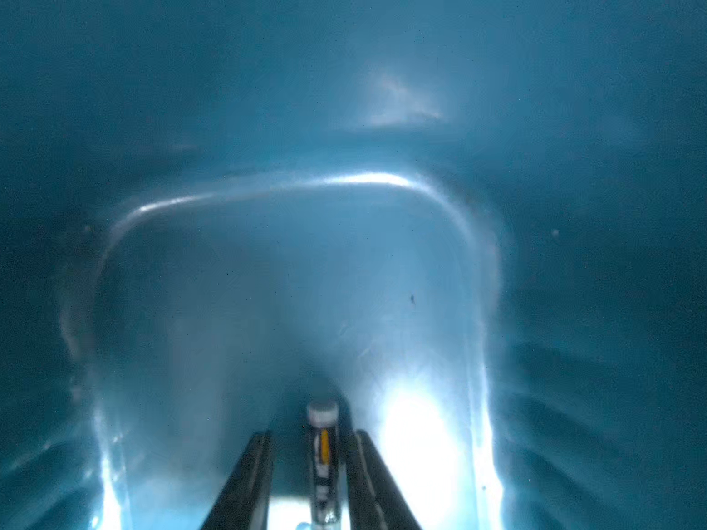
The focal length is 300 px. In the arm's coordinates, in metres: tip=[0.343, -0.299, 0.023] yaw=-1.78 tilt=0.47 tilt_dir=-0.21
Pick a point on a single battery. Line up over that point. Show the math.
Single battery: at (323, 452)
Going straight down, the gripper lands at: (317, 445)
Gap right in the picture ≈ 0.003 m
Gap up in the picture ≈ -0.003 m
Picture right, in the arm's axes = (cos(yaw), sin(yaw)) = (cos(-1.78), sin(-1.78)) = (-0.208, -0.978)
Picture up, in the arm's axes = (-sin(yaw), cos(yaw)) = (0.978, -0.208)
Move = gap right × picture right + gap up × picture up = 0.003 × (-0.208, -0.978) + (-0.003) × (0.978, -0.208) = (-0.004, -0.002) m
Target = tip + move = (0.343, -0.299) + (-0.004, -0.002) = (0.339, -0.301) m
Distance to move = √((-0.004)² + (-0.002)²) = 0.004 m
Lined up before moving (within 0.02 m)? 0.004 < 0.02, so yes
